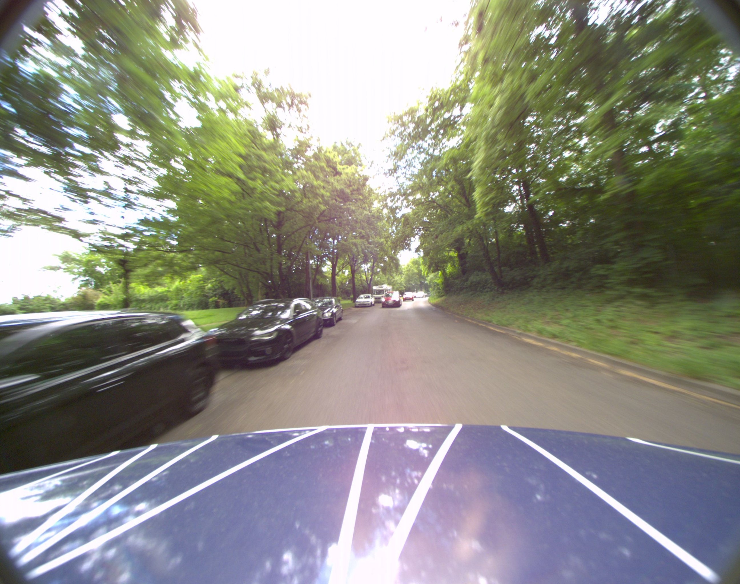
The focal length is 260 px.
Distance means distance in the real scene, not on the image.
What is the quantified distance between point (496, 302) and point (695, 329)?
9.17m

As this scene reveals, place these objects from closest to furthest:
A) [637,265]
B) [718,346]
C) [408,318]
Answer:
[718,346] < [637,265] < [408,318]

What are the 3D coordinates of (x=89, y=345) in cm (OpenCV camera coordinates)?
(-260, 47, 240)

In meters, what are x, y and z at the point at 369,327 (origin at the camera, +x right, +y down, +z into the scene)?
(-0.07, 1.53, 12.33)

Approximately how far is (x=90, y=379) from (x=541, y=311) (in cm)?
1167

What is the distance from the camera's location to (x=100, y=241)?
8234 millimetres

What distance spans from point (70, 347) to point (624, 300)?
11.5 meters

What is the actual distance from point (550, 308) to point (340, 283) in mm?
42030

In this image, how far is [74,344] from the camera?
7.50 ft

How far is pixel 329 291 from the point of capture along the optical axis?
51473 millimetres

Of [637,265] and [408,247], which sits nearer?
[637,265]

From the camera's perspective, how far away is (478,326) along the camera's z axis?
11228mm

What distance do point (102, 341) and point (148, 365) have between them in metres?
0.51

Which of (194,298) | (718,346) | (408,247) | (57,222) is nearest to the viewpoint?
(718,346)

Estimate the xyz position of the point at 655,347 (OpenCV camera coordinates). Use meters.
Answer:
(5.39, 0.99, 4.93)

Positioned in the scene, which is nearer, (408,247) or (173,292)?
(408,247)

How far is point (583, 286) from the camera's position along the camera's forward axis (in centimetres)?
1085

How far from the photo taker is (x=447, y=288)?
27.8 metres

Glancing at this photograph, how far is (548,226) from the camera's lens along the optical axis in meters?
14.5

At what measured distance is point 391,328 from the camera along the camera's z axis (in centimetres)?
1131

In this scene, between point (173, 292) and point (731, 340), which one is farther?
point (173, 292)

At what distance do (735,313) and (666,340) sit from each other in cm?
204

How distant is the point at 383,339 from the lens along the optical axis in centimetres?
876
